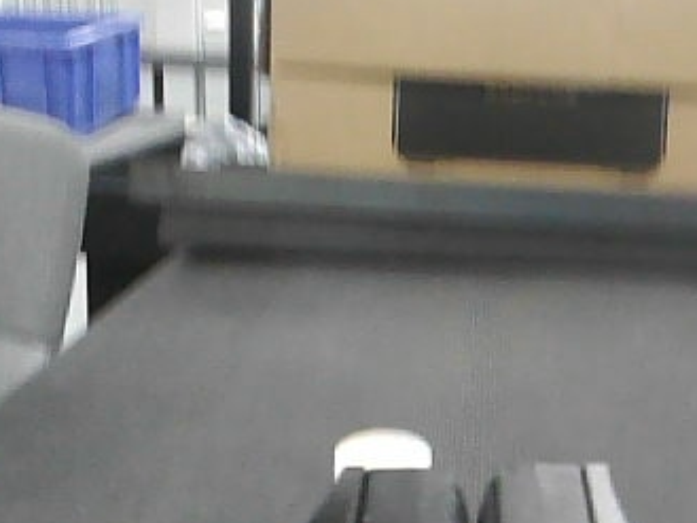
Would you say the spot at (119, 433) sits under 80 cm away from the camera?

yes

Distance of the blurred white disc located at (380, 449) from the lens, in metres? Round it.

I'd say 0.58 m.

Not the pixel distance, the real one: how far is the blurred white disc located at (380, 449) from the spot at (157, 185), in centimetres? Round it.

It's about 47 cm.

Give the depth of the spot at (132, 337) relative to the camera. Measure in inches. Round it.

That's 29 in.

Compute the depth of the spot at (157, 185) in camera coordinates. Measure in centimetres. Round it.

Somewhere near 97 cm.

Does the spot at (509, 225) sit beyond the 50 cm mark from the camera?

yes

